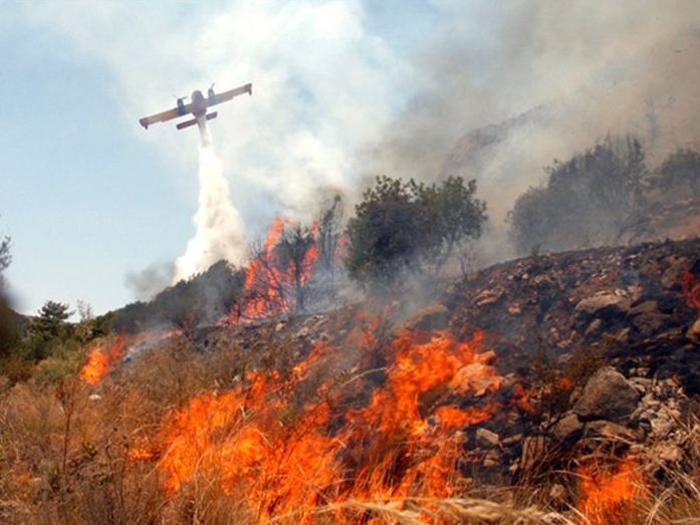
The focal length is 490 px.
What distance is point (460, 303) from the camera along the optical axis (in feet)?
53.1

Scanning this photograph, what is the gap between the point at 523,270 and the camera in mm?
16356

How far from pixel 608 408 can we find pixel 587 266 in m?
9.37

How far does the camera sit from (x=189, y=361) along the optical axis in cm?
890

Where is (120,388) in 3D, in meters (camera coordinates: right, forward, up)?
(-3.51, 7.68, -1.94)

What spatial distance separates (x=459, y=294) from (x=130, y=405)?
12535mm

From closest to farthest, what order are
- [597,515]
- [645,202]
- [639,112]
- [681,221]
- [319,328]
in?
1. [597,515]
2. [319,328]
3. [681,221]
4. [645,202]
5. [639,112]

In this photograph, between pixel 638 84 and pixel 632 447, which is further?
pixel 638 84

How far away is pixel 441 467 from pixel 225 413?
2.73 metres

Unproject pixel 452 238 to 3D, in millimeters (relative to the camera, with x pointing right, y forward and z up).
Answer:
(7020, 32715, 1645)

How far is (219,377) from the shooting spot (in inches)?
283

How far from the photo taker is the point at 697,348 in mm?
7563

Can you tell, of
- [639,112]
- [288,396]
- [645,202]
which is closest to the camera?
[288,396]

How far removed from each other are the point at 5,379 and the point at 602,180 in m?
35.9

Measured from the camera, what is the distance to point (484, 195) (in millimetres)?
64290

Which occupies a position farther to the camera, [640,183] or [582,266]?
[640,183]

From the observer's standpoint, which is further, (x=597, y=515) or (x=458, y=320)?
(x=458, y=320)

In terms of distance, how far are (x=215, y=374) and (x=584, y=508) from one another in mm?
5599

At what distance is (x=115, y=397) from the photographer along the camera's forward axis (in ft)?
23.9

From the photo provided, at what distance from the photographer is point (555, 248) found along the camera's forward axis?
1335 inches

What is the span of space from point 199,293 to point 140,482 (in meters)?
34.2

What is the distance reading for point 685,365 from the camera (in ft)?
23.7

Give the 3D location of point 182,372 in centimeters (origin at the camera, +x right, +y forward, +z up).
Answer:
(-259, 772, -172)
